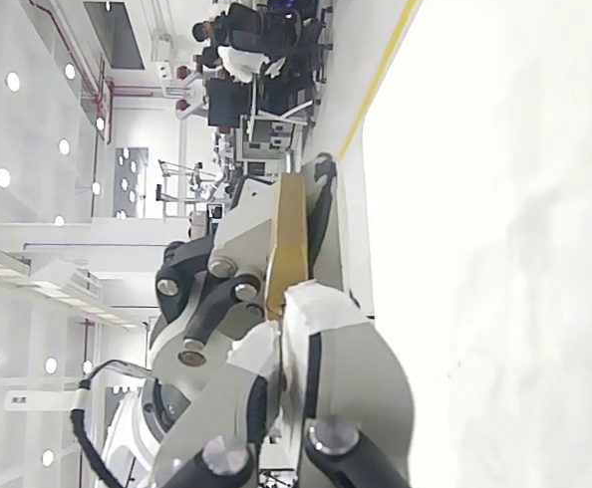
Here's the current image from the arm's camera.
Input: What is the depth value of the spot at pixel (351, 51)?
[a] 11.8 feet
[b] 6.1 feet
[c] 23.0 feet
Output: [a]
Input: What is the depth value of the spot at pixel (81, 319)?
[a] 13.0 feet
[b] 5.5 feet
[c] 20.0 feet
[d] 8.4 feet
Output: [c]
Input: What is the depth value of the spot at pixel (232, 47)?
[a] 13.6 feet
[b] 8.0 feet
Output: [a]
Input: What is the depth value of the spot at pixel (409, 161)?
[a] 1.7 feet
[b] 3.3 feet
Output: [a]
Input: What is the depth value of the spot at pixel (117, 291)?
[a] 28.1 feet
[b] 19.7 feet
Output: [b]
Input: What is the depth value of the spot at pixel (45, 132)?
[a] 18.0 feet
[b] 39.4 feet
[c] 86.0 feet
Output: [a]
